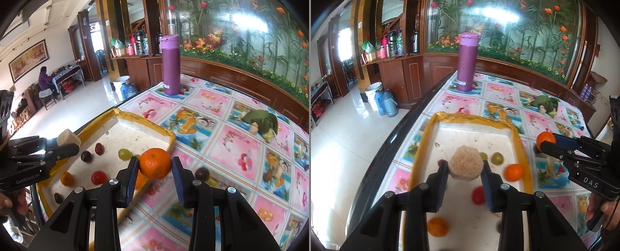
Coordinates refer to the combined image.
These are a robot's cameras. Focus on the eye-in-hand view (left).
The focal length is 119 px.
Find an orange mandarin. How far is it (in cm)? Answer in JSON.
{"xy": [155, 163], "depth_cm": 10.8}
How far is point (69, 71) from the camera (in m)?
2.416
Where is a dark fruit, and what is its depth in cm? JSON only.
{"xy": [202, 173], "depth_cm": 18.1}
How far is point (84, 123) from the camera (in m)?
1.640
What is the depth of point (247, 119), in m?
0.268
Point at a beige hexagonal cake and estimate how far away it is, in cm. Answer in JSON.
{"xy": [66, 138], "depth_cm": 13.6}
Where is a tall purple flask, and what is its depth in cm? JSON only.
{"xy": [171, 65], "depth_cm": 34.9}
